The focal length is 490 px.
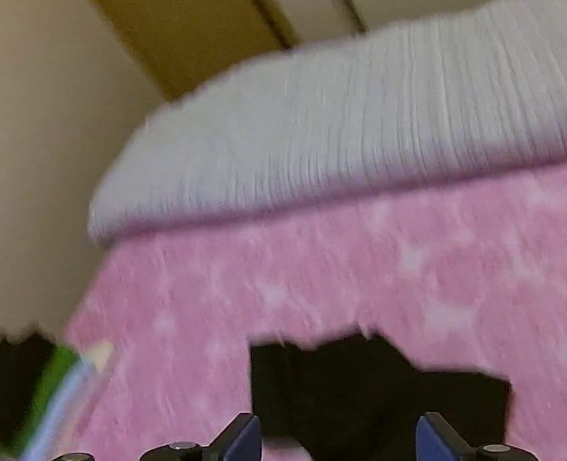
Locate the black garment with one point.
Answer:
[375, 394]

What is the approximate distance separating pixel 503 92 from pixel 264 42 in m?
1.713

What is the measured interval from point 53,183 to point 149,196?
116.6 cm

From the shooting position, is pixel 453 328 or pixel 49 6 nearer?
pixel 453 328

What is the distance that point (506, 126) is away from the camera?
0.796m

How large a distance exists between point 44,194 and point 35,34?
2.718 feet

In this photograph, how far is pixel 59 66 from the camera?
227.3cm

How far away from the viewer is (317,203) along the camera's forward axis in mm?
1031

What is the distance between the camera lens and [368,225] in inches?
38.37

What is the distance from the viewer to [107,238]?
1.482m

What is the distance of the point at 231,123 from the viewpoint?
4.331 ft

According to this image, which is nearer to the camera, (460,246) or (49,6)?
(460,246)

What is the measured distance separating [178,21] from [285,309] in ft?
6.513

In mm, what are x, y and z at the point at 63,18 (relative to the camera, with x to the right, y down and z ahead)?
(-1166, -1157, 2296)

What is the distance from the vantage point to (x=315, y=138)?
3.496ft

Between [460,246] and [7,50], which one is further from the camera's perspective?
[7,50]

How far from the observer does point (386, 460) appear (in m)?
0.600

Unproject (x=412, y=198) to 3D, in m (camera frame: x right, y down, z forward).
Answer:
(0.252, -0.066, 0.962)
